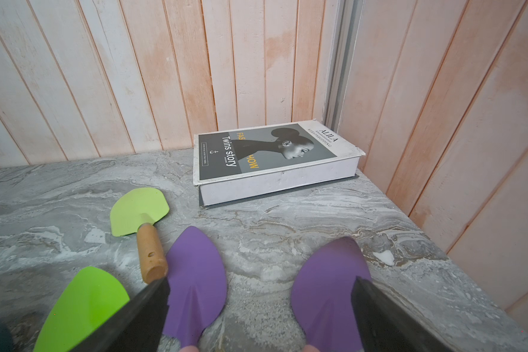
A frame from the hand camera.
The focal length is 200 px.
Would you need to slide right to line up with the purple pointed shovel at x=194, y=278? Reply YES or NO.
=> NO
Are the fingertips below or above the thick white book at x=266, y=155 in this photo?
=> below
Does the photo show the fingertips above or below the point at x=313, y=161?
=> below
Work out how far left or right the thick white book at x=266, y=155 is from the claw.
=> 0.5 centimeters right
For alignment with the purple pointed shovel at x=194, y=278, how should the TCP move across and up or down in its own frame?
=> 7.1 centimeters left, then 9.6 centimeters down
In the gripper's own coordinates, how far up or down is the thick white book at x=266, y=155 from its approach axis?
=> 3.4 centimeters down
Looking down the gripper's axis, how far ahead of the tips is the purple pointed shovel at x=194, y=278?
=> 8.0 centimeters
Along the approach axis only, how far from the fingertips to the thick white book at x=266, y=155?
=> 25.4 centimeters
